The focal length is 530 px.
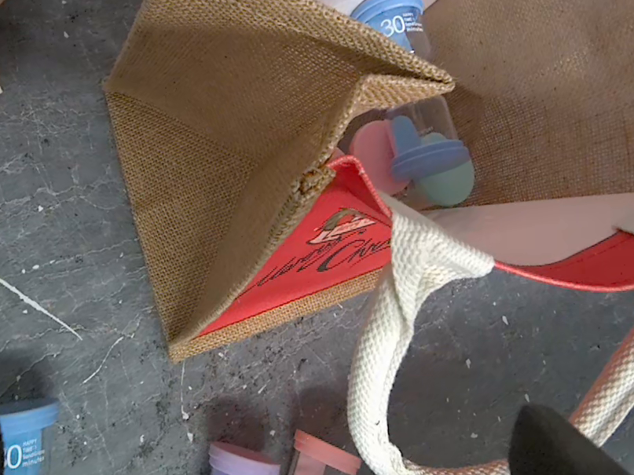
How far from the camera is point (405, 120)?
0.32m

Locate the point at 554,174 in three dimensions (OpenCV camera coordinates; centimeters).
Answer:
(14.1, -3.8, 33.5)

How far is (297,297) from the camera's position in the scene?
37.9 centimetres

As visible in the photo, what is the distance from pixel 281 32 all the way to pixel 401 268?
84 mm

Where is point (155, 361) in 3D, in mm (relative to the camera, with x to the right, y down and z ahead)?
(-105, 73, 346)

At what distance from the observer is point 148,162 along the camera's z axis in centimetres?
33.6

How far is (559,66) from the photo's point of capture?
30.9 centimetres

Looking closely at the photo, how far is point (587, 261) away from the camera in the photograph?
0.22 m

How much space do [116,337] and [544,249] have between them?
0.821ft

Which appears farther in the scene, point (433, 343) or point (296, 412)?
point (433, 343)

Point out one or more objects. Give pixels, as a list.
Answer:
- canvas bag [224,154]

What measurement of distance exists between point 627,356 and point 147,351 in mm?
258

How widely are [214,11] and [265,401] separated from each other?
0.27m

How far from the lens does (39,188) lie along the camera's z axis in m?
0.33

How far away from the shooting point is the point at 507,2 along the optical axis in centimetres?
31.9

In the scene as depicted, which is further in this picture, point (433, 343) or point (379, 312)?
point (433, 343)

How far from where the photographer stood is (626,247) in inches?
8.76

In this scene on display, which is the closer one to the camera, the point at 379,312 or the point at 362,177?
the point at 362,177
